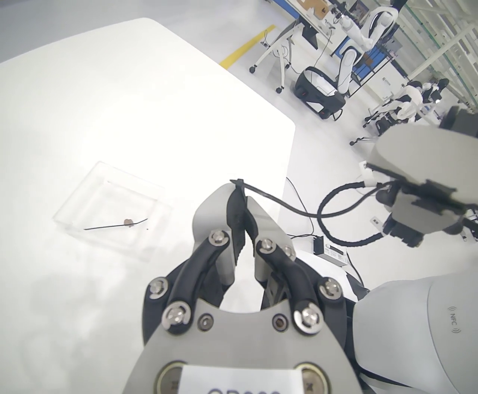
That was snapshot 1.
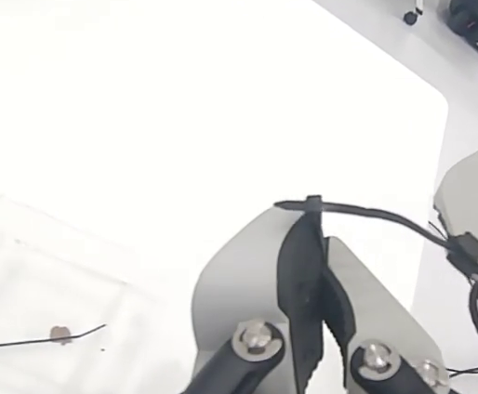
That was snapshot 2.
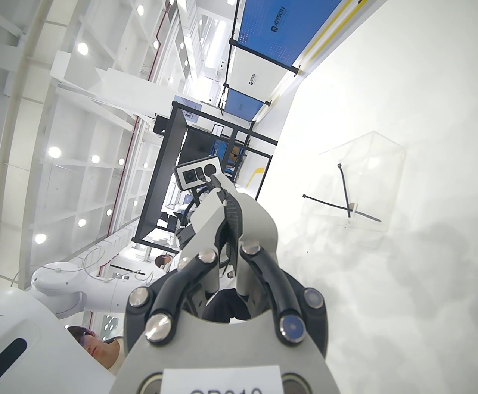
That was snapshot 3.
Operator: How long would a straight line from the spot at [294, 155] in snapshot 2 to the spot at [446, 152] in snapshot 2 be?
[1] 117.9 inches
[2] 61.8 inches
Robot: 2
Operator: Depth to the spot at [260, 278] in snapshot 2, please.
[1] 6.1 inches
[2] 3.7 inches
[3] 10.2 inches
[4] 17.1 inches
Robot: 2
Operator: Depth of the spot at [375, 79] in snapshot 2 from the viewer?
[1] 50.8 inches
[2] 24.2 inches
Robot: 2
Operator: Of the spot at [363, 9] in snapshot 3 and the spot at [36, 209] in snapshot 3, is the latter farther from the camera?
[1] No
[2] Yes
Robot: 2
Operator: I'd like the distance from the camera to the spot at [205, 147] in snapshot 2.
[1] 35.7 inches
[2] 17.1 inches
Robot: 2
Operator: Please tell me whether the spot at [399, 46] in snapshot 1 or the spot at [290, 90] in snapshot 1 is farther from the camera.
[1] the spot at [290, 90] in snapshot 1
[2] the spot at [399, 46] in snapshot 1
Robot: 2
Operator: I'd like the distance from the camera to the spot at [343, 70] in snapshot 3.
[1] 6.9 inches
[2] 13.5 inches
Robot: 2
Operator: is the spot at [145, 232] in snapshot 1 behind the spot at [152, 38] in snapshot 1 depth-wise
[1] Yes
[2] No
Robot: 2
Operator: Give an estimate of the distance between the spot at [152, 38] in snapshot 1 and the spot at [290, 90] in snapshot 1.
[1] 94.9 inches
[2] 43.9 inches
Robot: 1
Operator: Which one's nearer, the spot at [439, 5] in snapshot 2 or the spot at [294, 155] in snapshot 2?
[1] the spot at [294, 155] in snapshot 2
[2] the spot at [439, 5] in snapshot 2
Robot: 1
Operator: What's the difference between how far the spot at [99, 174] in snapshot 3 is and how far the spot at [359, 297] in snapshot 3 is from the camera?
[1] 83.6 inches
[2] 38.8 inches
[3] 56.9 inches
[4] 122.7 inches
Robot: 4
